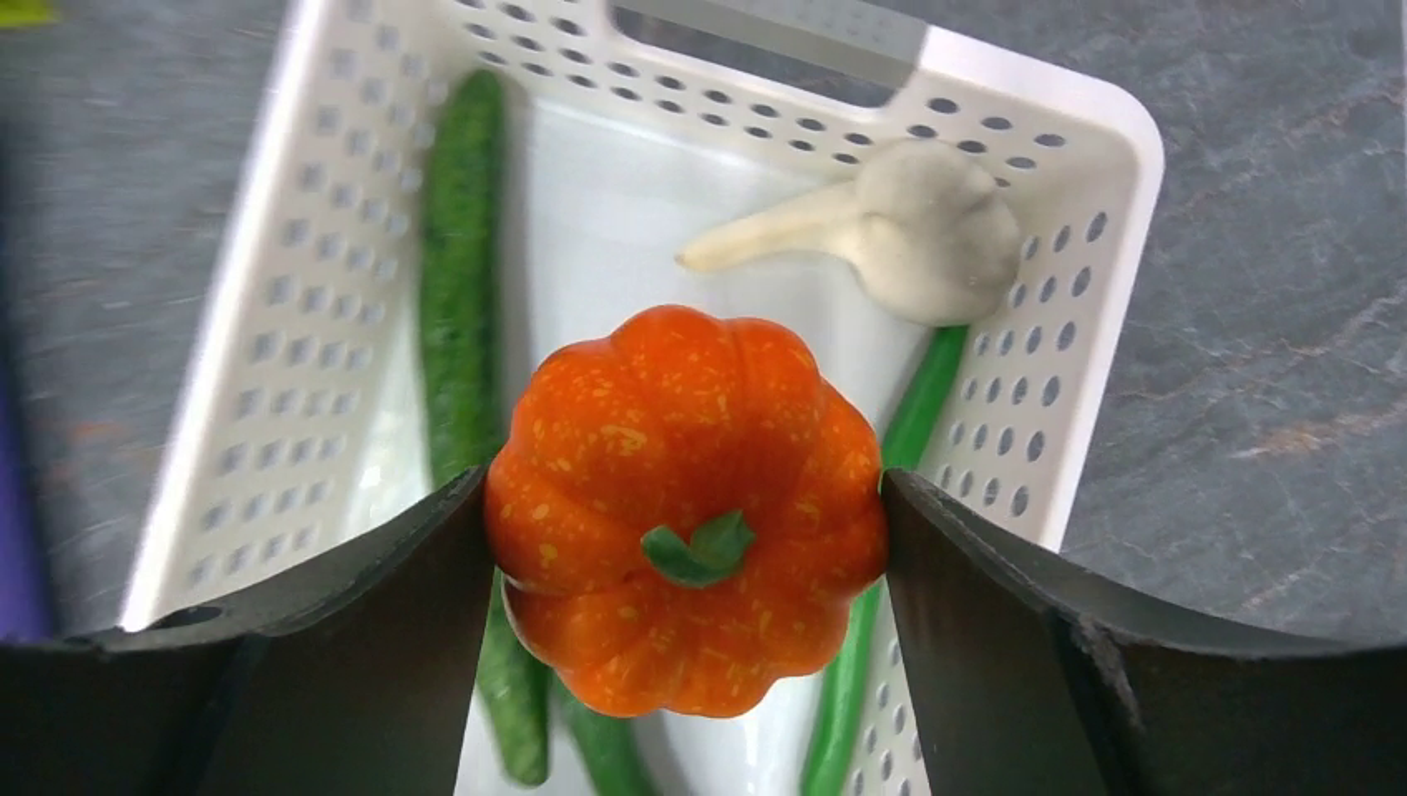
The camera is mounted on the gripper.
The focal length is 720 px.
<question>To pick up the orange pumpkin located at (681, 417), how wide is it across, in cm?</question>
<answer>7.2 cm</answer>
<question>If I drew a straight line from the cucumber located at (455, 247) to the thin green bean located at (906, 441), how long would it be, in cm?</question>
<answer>15.9 cm</answer>
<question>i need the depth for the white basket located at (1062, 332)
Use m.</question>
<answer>0.189 m</answer>
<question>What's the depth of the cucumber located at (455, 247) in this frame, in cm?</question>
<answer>22.2 cm</answer>
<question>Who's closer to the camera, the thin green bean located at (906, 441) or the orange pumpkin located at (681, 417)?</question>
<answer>The orange pumpkin</answer>
